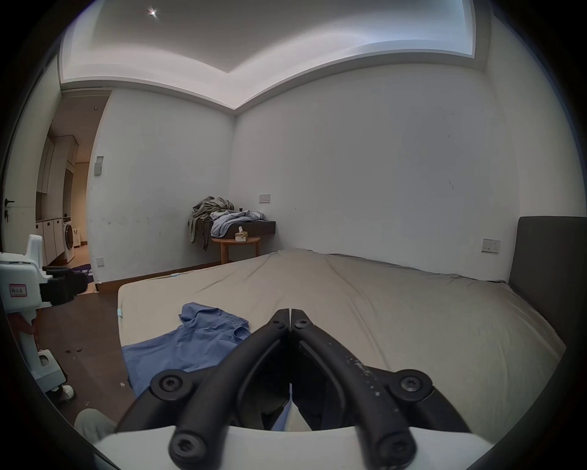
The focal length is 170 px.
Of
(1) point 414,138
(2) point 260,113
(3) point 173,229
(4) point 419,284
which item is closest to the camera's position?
(4) point 419,284

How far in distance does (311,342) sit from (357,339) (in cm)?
49.1

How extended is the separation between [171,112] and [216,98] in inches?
27.14

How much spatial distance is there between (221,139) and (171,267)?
1849 millimetres

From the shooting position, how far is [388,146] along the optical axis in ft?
3.674

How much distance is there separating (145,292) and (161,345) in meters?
0.420

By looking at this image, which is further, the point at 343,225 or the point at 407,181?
the point at 343,225

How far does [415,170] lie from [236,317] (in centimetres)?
142.8

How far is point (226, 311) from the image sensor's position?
22.45 inches

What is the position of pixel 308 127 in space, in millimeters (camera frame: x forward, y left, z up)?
(1519, -142, 1086)

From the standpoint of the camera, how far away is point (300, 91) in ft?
4.972

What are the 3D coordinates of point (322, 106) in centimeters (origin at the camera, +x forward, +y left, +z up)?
(140.0, -28.4, 128.8)

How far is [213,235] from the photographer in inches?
56.03

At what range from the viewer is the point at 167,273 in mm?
1736

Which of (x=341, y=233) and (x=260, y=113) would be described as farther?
(x=260, y=113)

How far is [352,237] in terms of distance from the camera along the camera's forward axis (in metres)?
1.381

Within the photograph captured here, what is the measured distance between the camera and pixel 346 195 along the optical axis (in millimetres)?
1381

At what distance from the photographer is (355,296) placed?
72.6 cm

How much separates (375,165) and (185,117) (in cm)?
231.1

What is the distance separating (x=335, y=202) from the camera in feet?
4.735

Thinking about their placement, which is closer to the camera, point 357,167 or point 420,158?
point 420,158

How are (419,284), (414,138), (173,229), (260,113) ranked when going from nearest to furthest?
(419,284) → (414,138) → (173,229) → (260,113)

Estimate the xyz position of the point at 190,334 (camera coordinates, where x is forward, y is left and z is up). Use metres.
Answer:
(0.399, 0.306, -0.293)
